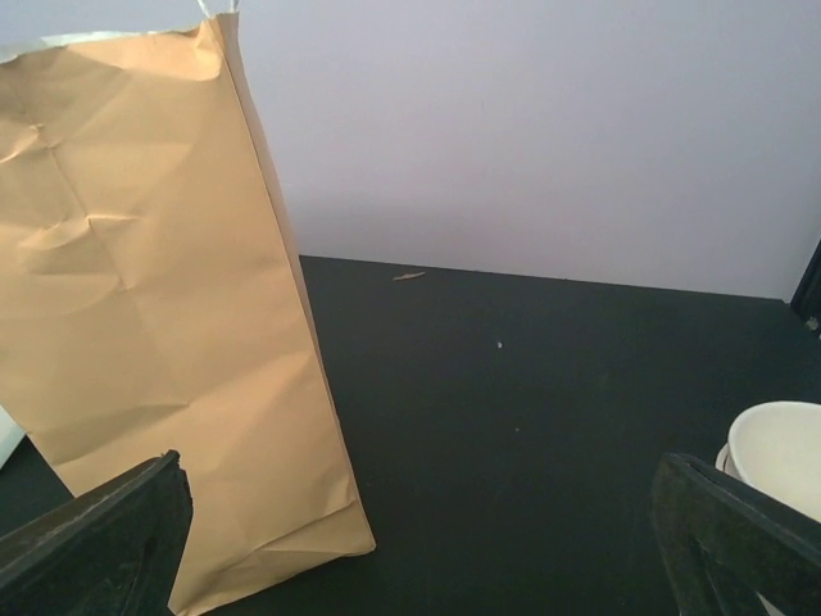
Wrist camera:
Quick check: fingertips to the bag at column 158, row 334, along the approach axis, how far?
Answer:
About 0.084 m along the axis.
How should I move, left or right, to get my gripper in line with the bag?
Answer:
Left.
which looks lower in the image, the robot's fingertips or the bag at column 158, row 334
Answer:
In the image, the robot's fingertips appear lower than the bag at column 158, row 334.
